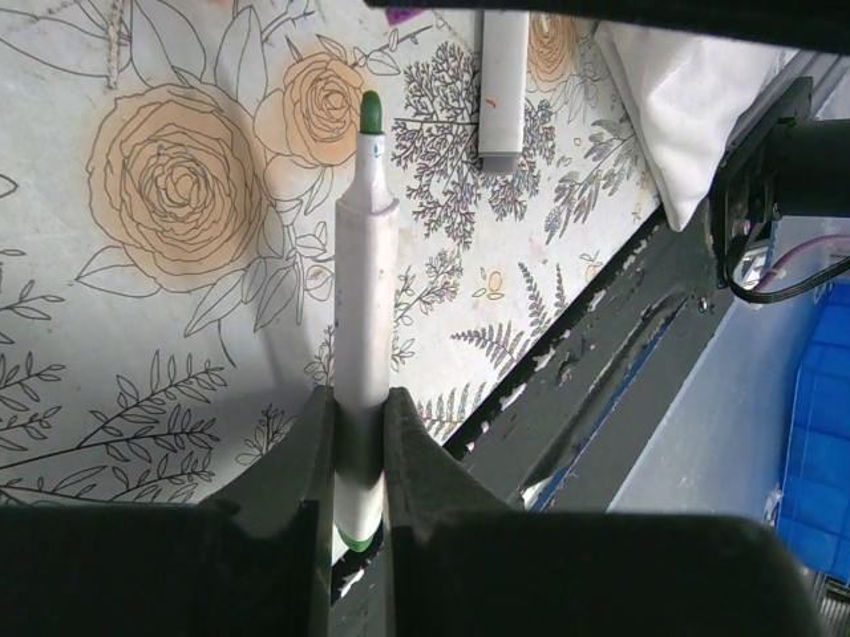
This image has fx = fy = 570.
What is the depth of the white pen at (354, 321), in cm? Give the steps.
Actual span ≈ 1.2 cm
Edges: (334, 321), (392, 322)
Span in the image = √((392 − 334)² + (322 − 321)²) = 58 px
Depth = focal length × actual span ÷ span in the image = 570 × 1.2 ÷ 58 = 11.8 cm
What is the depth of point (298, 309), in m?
0.142
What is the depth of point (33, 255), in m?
0.099
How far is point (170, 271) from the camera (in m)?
0.117
